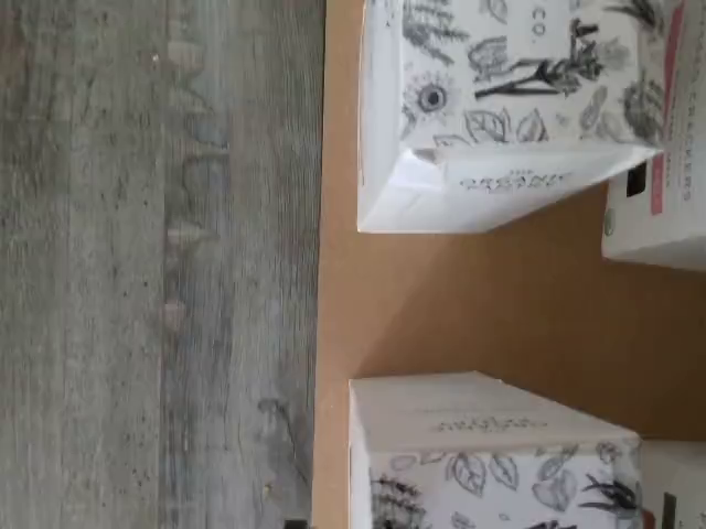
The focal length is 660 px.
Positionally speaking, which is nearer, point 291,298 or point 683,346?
point 683,346

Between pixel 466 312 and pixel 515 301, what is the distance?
0.026m

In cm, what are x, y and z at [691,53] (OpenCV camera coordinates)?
(13.3, -9.0, 27.0)

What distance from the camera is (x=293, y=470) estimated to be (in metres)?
0.399

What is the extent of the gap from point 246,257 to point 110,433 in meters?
0.129

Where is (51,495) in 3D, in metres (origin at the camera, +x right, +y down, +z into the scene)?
(-0.180, 0.126, 0.387)

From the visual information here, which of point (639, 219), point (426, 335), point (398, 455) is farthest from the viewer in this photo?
point (426, 335)

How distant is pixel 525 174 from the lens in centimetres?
17.2

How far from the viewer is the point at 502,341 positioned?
0.339m

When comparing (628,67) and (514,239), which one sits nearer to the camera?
(628,67)

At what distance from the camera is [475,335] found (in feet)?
1.112

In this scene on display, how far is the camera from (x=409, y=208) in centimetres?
24.0

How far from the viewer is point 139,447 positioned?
0.392 metres

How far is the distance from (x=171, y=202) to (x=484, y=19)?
0.283m

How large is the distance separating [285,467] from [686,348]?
0.762ft

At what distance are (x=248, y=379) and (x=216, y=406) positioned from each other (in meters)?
0.024

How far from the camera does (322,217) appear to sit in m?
0.340

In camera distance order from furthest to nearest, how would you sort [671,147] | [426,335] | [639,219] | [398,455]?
[426,335] > [639,219] > [671,147] > [398,455]

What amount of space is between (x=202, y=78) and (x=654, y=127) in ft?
1.019

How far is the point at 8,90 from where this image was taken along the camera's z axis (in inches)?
15.56

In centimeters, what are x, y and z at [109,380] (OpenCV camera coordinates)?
(-14.8, 6.1, 39.2)

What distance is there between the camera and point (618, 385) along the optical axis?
33.9cm

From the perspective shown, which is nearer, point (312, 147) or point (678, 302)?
point (678, 302)
